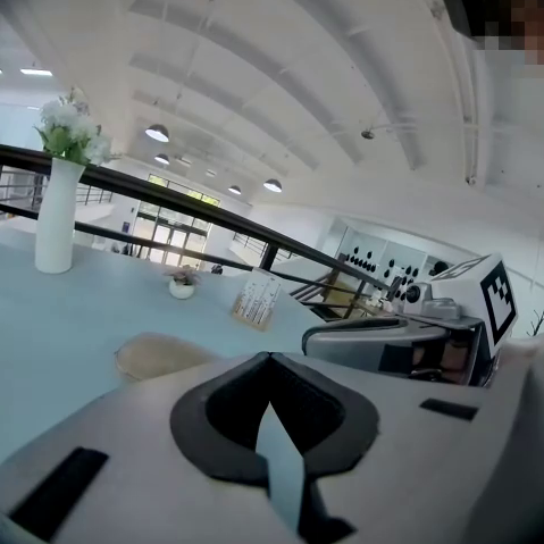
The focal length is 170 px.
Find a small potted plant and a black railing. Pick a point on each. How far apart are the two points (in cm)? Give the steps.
Small potted plant: at (183, 282), depth: about 37.4 cm
Black railing: at (276, 243), depth: about 90.1 cm
Difference across the image: about 29.0 cm
Depth difference = 90.1 - 37.4 = 52.7 cm
Total distance = sqrt(difference across the image^2 + depth difference^2) = sqrt(29.0^2 + 52.7^2) = 60.2 cm
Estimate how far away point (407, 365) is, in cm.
9.4
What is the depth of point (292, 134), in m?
3.428
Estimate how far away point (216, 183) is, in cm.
553.7
